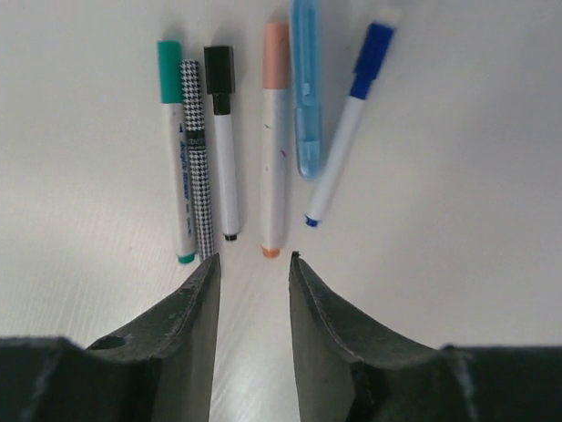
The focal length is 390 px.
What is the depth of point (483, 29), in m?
0.180
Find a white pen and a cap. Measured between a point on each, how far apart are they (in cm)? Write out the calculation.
White pen: pixel (276, 61), depth ≈ 19.4 cm
Cap: pixel (276, 29), depth ≈ 18.9 cm
Difference across the image ≈ 1.4 cm
Depth difference = 19.4 - 18.9 = 0.5 cm
Straight-line distance = √(difference across the image² + depth difference²) = √(1.4² + 0.5²) = 1.5 cm
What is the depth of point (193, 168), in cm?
21.5
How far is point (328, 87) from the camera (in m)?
0.197
